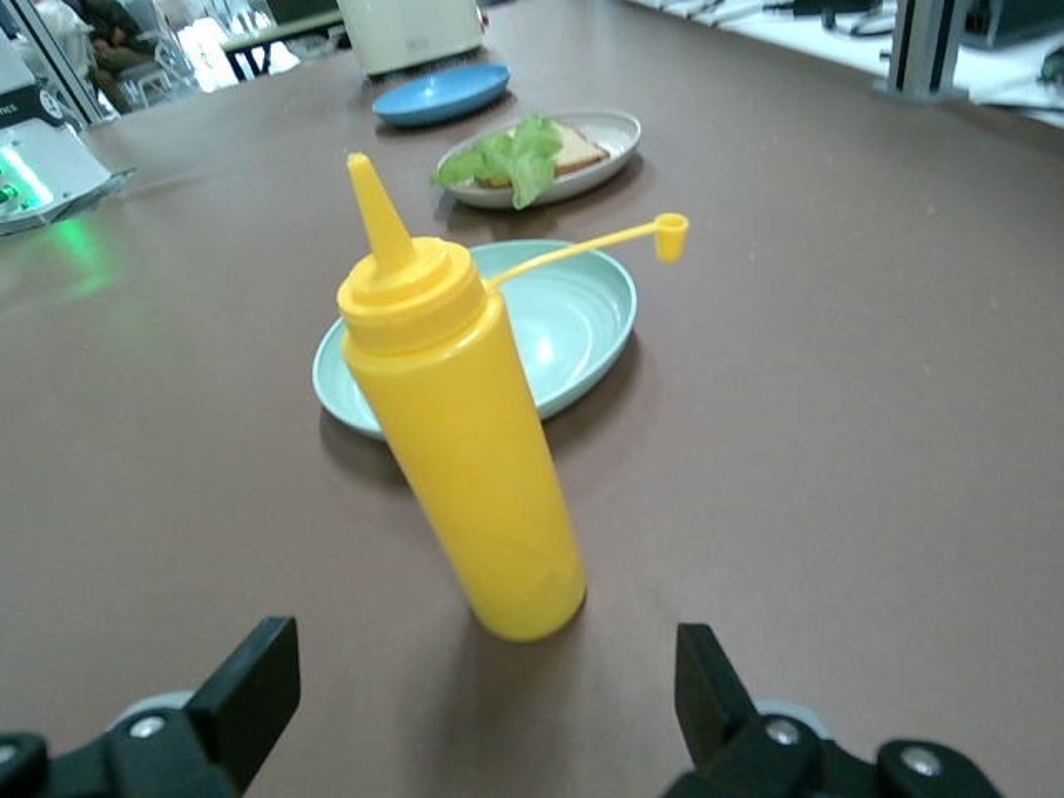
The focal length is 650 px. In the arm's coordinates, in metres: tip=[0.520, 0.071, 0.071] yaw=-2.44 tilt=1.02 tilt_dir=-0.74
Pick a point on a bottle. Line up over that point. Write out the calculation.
Bottle: at (429, 349)
Where the gripper would land: (554, 759)
Error right in the picture ~ -0.002 m
Error up in the picture ~ 0.045 m
Picture right, in the arm's axes = (cos(yaw), sin(yaw)) = (cos(-2.44), sin(-2.44)) = (-0.764, -0.645)
Picture up, in the arm's axes = (-sin(yaw), cos(yaw)) = (0.645, -0.764)
Move = error right * picture right + error up * picture up = -0.002 * (-0.764, -0.645) + 0.045 * (0.645, -0.764) = (0.031, -0.033) m
New position = tip + move = (0.520, 0.071) + (0.031, -0.033) = (0.551, 0.038) m
Length of the move = sqrt(0.031**2 + (-0.033)**2) = 0.045 m
Already lined up (within 0.02 m)? 0.045 >= 0.02, so no
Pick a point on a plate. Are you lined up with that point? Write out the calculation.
Plate: at (571, 308)
Where the gripper would land: (554, 759)
Error right in the picture ~ 0.023 m
Error up in the picture ~ 0.267 m
Picture right, in the arm's axes = (cos(yaw), sin(yaw)) = (cos(-2.44), sin(-2.44)) = (-0.764, -0.645)
Picture up, in the arm's axes = (-sin(yaw), cos(yaw)) = (0.645, -0.764)
Move = error right * picture right + error up * picture up = 0.023 * (-0.764, -0.645) + 0.267 * (0.645, -0.764) = (0.155, -0.219) m
New position = tip + move = (0.520, 0.071) + (0.155, -0.219) = (0.675, -0.148) m
Length of the move = sqrt(0.155**2 + (-0.219)**2) = 0.268 m
Lined up (within 0.02 m)? 0.268 >= 0.02, so no
